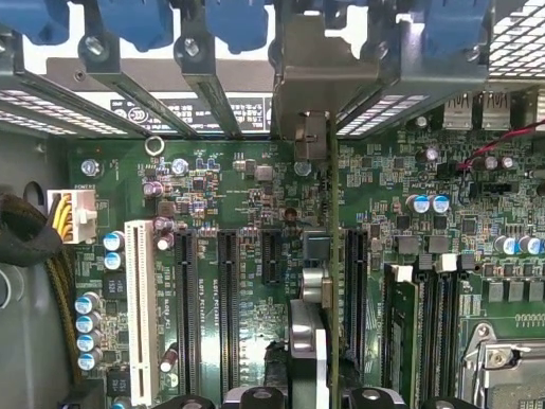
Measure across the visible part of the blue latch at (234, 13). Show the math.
Actual size ≈ 1.2 cm
Opposite edges: (205, 13), (267, 13)
Apparent size = 267 − 205 = 62 px
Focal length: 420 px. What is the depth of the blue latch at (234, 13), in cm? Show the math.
Distance = focal length × actual size / apparent size = 420 × 1.2 / 62 = 8.1 cm
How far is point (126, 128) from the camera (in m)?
0.173
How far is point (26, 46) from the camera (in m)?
0.088
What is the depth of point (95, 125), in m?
0.161
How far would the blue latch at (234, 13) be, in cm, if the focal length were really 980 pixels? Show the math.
Distance = focal length × actual size / apparent size = 980 × 1.2 / 62 = 19.0 cm
